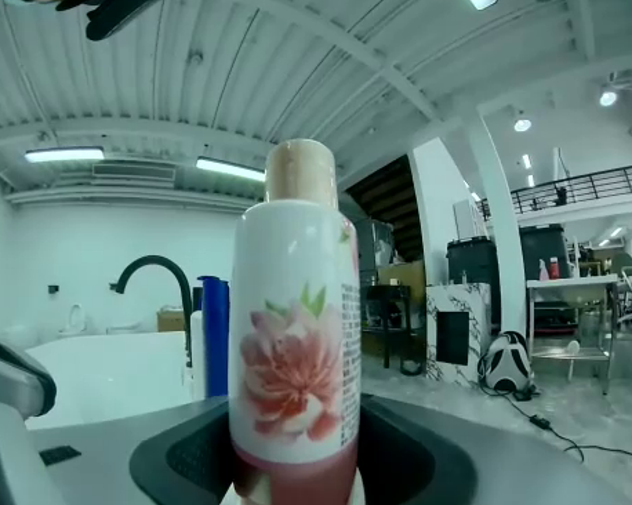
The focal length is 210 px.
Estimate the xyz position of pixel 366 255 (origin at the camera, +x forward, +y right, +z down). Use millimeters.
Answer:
(3158, 769, 45)

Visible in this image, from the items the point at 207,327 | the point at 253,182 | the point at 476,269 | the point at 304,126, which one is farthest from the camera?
the point at 253,182

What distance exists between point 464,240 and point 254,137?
2.805 m

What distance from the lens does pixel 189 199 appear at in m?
3.010

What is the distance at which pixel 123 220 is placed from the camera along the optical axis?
264.7 cm

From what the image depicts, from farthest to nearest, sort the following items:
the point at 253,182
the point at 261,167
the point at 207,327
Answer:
the point at 253,182
the point at 261,167
the point at 207,327

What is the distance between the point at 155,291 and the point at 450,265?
162.81 inches

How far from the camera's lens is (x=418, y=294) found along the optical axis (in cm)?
225.8

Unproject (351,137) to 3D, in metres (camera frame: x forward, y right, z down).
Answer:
(2.720, 0.481, -1.575)

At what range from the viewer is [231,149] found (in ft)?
8.696

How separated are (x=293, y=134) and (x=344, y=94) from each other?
0.827 meters

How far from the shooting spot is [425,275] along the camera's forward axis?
7.647 ft

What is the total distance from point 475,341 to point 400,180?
2696mm

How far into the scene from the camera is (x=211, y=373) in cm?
17.7

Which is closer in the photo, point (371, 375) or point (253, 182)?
point (371, 375)

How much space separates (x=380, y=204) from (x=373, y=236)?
1025 millimetres

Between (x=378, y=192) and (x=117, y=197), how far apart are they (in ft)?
14.290

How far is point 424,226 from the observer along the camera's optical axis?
7.963ft

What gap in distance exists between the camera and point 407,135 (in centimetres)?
237.6

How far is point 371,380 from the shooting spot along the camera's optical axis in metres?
1.611

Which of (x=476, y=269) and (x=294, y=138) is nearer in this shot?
(x=476, y=269)

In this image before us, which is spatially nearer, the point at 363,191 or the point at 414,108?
the point at 414,108

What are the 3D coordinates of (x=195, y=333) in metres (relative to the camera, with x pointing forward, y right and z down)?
(0.248, -0.169, 0.109)
